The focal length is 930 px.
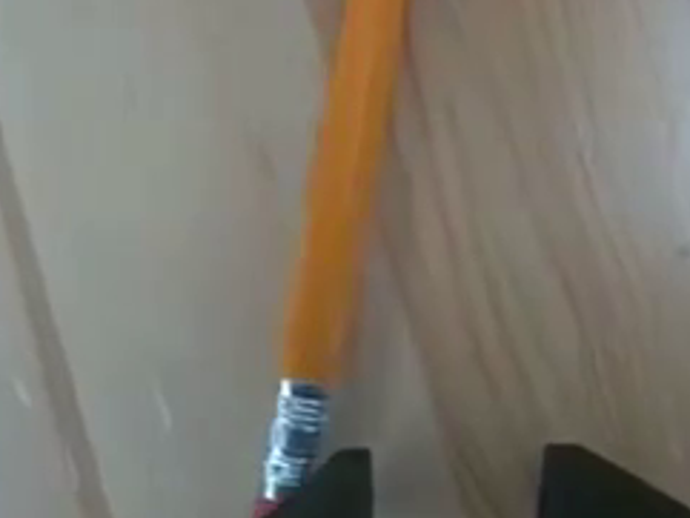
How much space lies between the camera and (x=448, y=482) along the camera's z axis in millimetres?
95

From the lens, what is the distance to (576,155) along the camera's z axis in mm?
94

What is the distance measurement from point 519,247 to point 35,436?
57 mm

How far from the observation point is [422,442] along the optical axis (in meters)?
0.10

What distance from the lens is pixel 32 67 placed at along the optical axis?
0.342ft

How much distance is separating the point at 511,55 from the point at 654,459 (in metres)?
0.04

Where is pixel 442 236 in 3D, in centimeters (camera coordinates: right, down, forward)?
(1.0, -0.2, 9.6)

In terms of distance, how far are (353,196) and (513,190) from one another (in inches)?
0.64

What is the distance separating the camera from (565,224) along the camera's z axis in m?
0.09

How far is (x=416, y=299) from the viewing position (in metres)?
0.10

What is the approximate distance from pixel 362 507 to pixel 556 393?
23 mm

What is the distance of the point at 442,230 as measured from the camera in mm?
96

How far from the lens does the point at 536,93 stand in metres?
0.10

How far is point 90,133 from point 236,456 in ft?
0.13

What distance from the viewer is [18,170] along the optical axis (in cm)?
10.4

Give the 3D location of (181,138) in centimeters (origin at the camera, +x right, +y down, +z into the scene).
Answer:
(-1.7, -1.3, 10.1)

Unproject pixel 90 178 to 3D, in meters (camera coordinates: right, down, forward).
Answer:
(-0.028, -0.009, 0.103)
